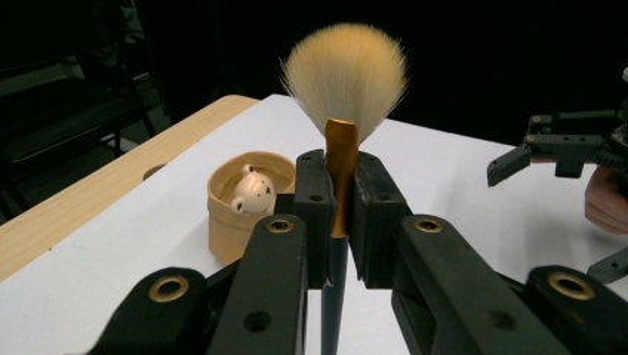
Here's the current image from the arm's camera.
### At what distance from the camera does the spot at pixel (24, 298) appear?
25.3 centimetres

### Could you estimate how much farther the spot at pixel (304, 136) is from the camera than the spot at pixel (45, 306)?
21.5 centimetres

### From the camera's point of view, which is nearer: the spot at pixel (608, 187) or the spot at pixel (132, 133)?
the spot at pixel (608, 187)

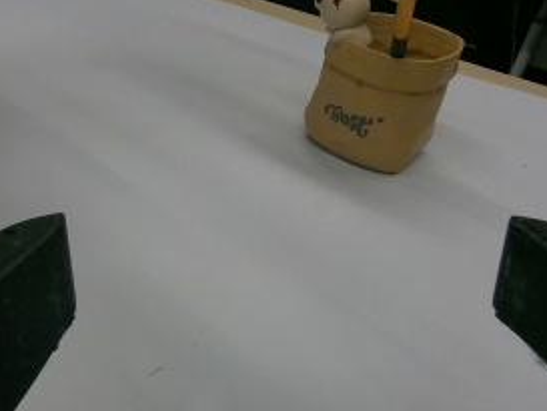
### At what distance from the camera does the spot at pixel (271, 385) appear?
17.0 centimetres

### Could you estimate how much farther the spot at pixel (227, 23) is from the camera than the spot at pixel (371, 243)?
24.8 centimetres

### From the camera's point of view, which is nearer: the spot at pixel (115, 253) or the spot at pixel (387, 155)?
the spot at pixel (115, 253)

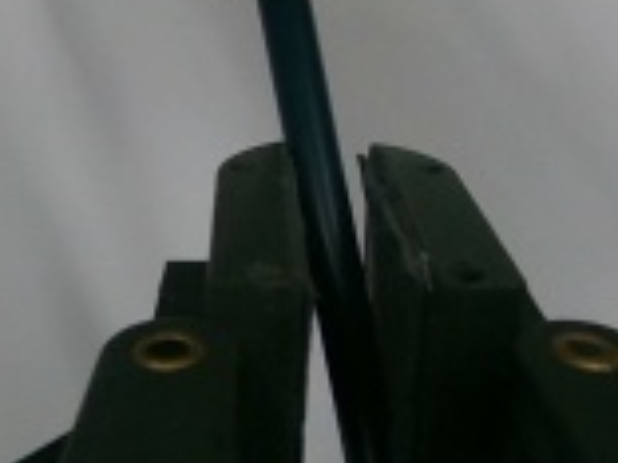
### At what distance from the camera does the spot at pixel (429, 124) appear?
19.7 centimetres

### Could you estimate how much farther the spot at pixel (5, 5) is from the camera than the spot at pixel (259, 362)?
12.4 centimetres

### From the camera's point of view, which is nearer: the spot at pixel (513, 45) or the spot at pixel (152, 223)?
the spot at pixel (152, 223)

